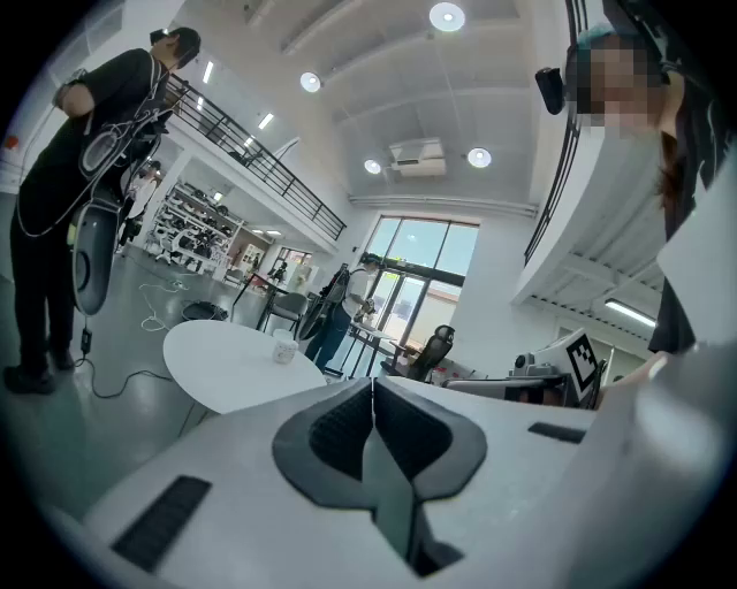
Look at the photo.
From this vantage point, how far off is pixel (227, 339)? Round it.
Answer: 0.5 m
depth of pixel (517, 288)
Round it.
Answer: 3.2 m
Check which of pixel (486, 146) and the container seen at (283, 344) is farther from the camera.
Answer: pixel (486, 146)
How do pixel (513, 197) and pixel (409, 391) compare, which is closer to the camera?
Answer: pixel (409, 391)
Find the distance between pixel (386, 246) and the camera. Round it.
Answer: 5.9 m
Please report the distance between the lens and pixel (329, 351). Round it.
Answer: 1.8 m
